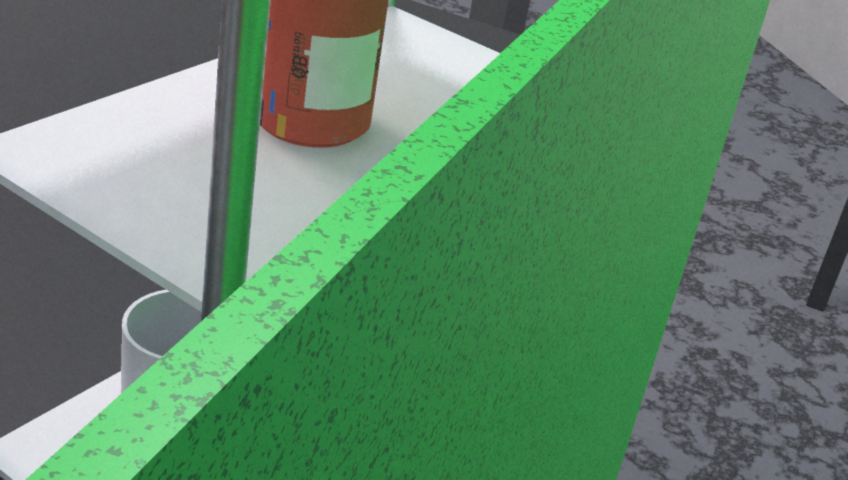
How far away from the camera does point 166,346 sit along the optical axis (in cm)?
92.7

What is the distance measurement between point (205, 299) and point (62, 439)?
1.044ft

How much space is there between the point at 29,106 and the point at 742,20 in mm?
745

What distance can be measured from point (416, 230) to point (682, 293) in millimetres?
2418

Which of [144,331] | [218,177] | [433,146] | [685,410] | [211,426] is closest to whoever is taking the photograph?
[211,426]

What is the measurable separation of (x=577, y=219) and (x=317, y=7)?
0.202 metres

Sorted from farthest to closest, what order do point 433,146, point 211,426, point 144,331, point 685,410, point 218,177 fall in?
1. point 685,410
2. point 144,331
3. point 218,177
4. point 433,146
5. point 211,426

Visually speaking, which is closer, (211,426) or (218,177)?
(211,426)

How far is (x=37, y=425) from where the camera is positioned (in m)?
0.875

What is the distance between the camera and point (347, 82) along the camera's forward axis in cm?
75.7

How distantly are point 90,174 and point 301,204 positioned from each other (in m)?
0.124

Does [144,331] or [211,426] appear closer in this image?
[211,426]

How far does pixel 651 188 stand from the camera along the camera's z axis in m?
1.037

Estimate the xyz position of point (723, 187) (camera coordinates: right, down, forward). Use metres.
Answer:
(0.794, -0.139, 3.244)

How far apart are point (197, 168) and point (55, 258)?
37.2cm

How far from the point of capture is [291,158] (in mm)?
766

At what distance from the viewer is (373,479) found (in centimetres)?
50.3

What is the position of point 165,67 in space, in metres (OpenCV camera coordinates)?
(-0.295, -0.197, 1.397)

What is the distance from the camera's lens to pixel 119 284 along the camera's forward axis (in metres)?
1.040

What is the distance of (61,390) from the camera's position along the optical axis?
3.016ft

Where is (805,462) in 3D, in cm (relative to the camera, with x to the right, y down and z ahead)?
(73.1, 42.6, 234.4)

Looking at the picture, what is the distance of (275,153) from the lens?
0.768m

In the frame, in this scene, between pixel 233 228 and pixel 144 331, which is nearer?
pixel 233 228
